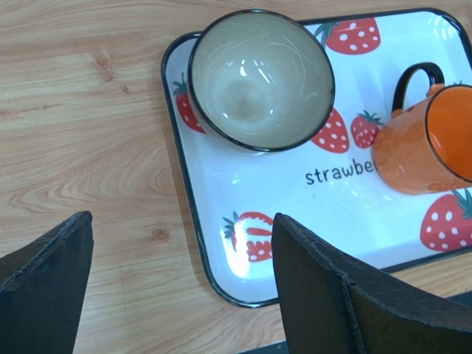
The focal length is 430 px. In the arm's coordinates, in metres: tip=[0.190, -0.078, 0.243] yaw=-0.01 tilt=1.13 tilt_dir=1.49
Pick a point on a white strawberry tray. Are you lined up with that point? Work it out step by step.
White strawberry tray: at (316, 182)
Going straight down, the gripper lands at: (140, 257)
Offset right in the image ~ 0.169 m
Offset up in the image ~ 0.076 m
Image right, in the arm's axes = (cos(yaw), sin(yaw)) = (cos(-0.01), sin(-0.01)) = (1.000, -0.010)
Image up, in the arm's axes = (-sin(yaw), cos(yaw)) = (0.010, 1.000)
Move = offset right * image right + offset up * image up = 0.169 * (1.000, -0.010) + 0.076 * (0.010, 1.000) = (0.170, 0.074) m
Goal = tip + move = (0.190, -0.078) + (0.170, 0.074) = (0.360, -0.004) m
Distance to move = sqrt(0.170**2 + 0.074**2) = 0.185 m
Lined up (within 0.02 m)? 0.185 >= 0.02, so no
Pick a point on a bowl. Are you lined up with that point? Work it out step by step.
Bowl: at (260, 78)
Going straight down, the gripper lands at: (140, 257)
Offset right in the image ~ 0.108 m
Offset up in the image ~ 0.172 m
Image right, in the arm's axes = (cos(yaw), sin(yaw)) = (cos(-0.01), sin(-0.01)) = (1.000, -0.010)
Image up, in the arm's axes = (-sin(yaw), cos(yaw)) = (0.010, 1.000)
Move = offset right * image right + offset up * image up = 0.108 * (1.000, -0.010) + 0.172 * (0.010, 1.000) = (0.110, 0.171) m
Goal = tip + move = (0.190, -0.078) + (0.110, 0.171) = (0.300, 0.093) m
Distance to move = sqrt(0.110**2 + 0.171**2) = 0.203 m
Lined up (within 0.02 m)? 0.203 >= 0.02, so no
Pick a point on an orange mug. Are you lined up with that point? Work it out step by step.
Orange mug: at (429, 151)
Going straight down, the gripper lands at: (140, 257)
Offset right in the image ~ 0.234 m
Offset up in the image ~ 0.088 m
Image right, in the arm's axes = (cos(yaw), sin(yaw)) = (cos(-0.01), sin(-0.01)) = (1.000, -0.010)
Image up, in the arm's axes = (-sin(yaw), cos(yaw)) = (0.010, 1.000)
Move = offset right * image right + offset up * image up = 0.234 * (1.000, -0.010) + 0.088 * (0.010, 1.000) = (0.235, 0.086) m
Goal = tip + move = (0.190, -0.078) + (0.235, 0.086) = (0.425, 0.008) m
Distance to move = sqrt(0.235**2 + 0.086**2) = 0.250 m
Lined up (within 0.02 m)? 0.250 >= 0.02, so no
